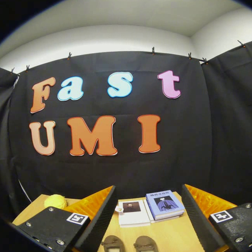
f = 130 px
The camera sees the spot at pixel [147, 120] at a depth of 92.4 cm.
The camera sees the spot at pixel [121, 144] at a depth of 90.2 cm.
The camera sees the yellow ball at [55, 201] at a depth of 58.6 cm.
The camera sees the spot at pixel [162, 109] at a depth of 93.9 cm.
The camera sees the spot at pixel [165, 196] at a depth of 60.5 cm.
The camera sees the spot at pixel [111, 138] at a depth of 90.0 cm.
